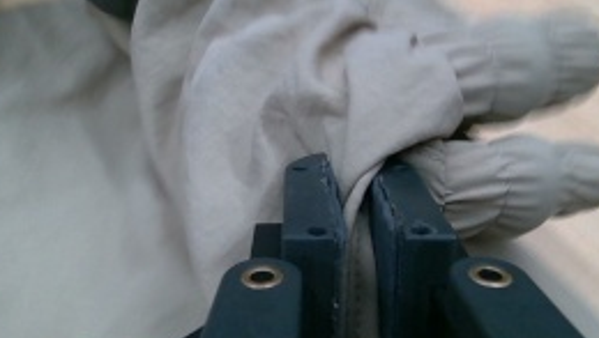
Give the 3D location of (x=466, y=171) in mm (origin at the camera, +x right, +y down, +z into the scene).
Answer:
(37, 0, 110)

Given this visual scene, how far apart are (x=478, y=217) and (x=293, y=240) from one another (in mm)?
54

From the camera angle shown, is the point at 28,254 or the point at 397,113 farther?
the point at 28,254

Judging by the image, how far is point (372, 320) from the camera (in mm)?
90

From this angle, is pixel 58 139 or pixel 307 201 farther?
pixel 58 139

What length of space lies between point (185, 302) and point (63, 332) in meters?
0.042

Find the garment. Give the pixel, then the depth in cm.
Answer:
[256,58], 14.2 cm

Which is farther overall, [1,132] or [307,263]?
[1,132]

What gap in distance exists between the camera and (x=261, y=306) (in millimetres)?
64

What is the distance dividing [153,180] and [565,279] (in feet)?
0.562

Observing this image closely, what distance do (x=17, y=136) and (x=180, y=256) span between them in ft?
0.337

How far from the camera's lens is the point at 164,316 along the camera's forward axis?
17.8 centimetres

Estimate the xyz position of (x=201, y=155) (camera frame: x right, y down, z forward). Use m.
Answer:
(-0.026, -0.004, 0.132)

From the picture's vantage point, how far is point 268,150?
0.125m

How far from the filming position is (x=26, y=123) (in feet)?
0.767

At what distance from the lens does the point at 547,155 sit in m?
0.113

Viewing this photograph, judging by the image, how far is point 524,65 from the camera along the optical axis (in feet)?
0.367

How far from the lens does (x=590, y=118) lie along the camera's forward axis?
0.251 meters
